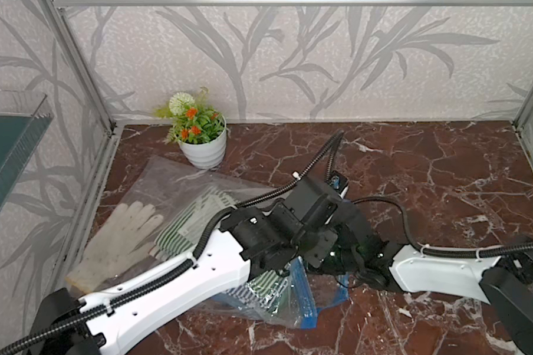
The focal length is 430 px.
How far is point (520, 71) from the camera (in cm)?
115.0
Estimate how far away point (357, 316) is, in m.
0.887
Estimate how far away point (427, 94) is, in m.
1.210
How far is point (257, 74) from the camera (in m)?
1.153
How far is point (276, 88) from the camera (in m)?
1.191
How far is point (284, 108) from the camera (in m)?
1.242
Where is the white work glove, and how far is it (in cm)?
(129, 224), 101.6 cm
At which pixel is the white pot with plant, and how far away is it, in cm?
(198, 128), 100.4 cm
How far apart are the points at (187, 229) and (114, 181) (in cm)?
30.1
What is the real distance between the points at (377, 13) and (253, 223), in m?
0.681
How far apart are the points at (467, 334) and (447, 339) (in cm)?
4.3
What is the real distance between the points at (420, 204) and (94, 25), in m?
0.897
